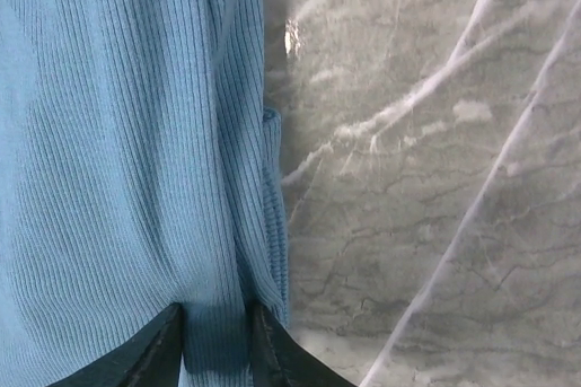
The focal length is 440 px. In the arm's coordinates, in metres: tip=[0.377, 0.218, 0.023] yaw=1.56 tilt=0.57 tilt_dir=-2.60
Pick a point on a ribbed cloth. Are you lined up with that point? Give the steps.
Ribbed cloth: pixel (70, 146)
Where the gripper would land: (215, 314)
Gap right in the image ≈ -0.043 m
Gap up in the image ≈ 0.055 m
Image right, in the arm's axes = (cos(yaw), sin(yaw)) = (cos(1.56), sin(1.56)) = (0.011, 1.000)
Image up, in the arm's axes = (-sin(yaw), cos(yaw)) = (-1.000, 0.011)
Move = gap right × image right + gap up × image up = -0.043 × (0.011, 1.000) + 0.055 × (-1.000, 0.011) = (-0.055, -0.042) m
Target = tip + move = (0.377, 0.218) + (-0.055, -0.042) = (0.322, 0.176) m
Length of the move = √((-0.055)² + (-0.042)²) = 0.069 m
Lined up (within 0.02 m)? 0.069 ≥ 0.02, so no
